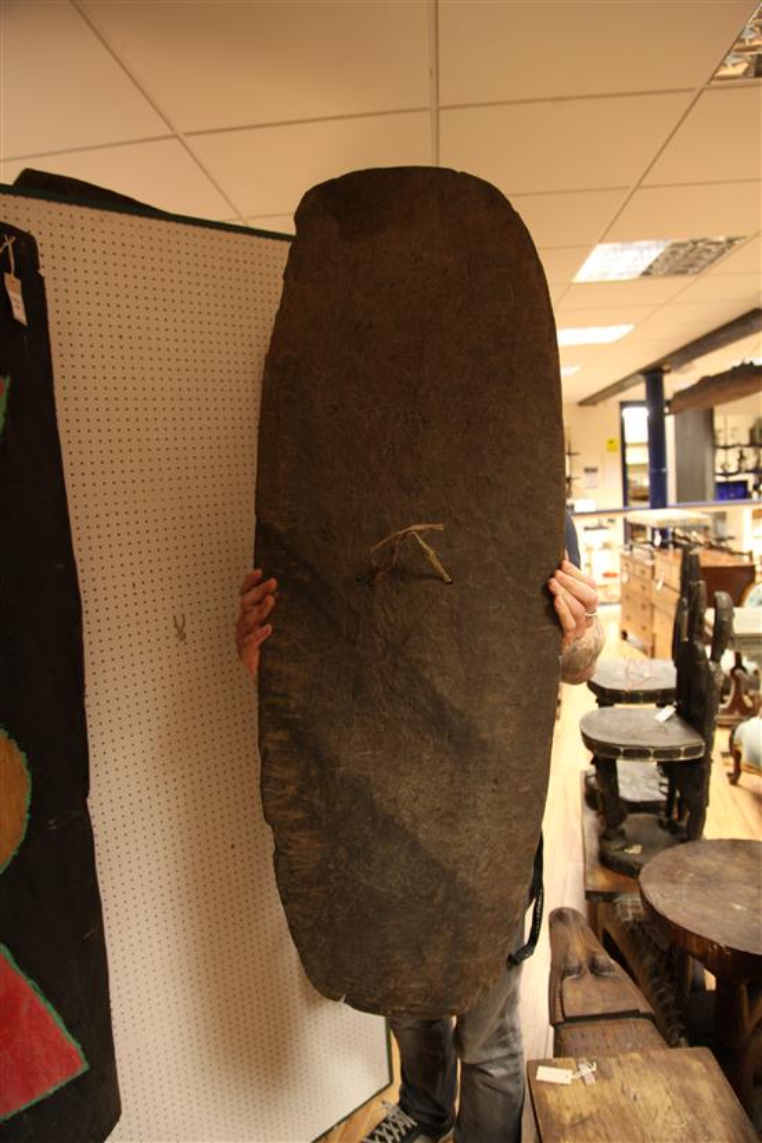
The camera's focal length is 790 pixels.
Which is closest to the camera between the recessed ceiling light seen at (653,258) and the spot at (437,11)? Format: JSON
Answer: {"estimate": "spot at (437,11)"}
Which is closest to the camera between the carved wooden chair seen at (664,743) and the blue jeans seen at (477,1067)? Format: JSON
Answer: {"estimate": "blue jeans"}
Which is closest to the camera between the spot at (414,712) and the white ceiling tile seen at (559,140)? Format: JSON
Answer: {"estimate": "spot at (414,712)"}
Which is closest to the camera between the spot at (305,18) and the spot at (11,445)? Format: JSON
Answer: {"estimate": "spot at (11,445)"}
